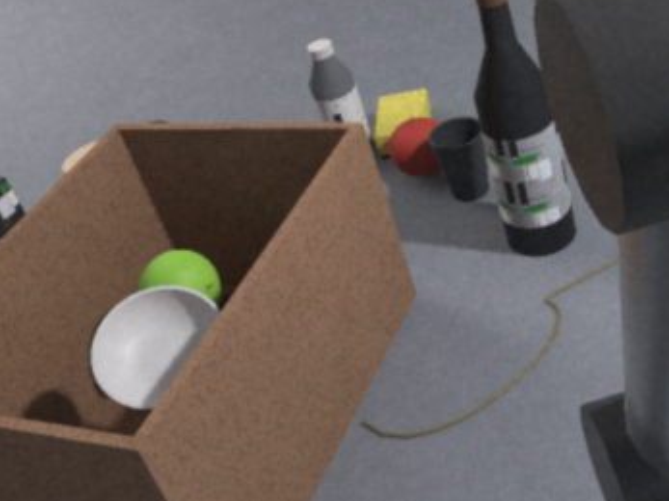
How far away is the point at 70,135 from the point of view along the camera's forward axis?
5.382 feet

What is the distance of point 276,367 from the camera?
859mm

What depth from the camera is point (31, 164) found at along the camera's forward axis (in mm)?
1597

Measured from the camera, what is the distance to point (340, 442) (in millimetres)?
964

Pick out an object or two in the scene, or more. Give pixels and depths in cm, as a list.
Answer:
- cup [461, 160]: 116.0 cm
- bottle [334, 87]: 127.9 cm
- bowl [149, 342]: 93.3 cm

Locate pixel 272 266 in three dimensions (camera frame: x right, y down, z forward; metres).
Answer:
(-0.050, 0.013, 0.846)

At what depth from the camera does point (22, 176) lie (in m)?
1.58

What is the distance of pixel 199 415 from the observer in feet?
2.52

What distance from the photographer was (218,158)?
3.515ft

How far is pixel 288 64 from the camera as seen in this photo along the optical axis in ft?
5.34
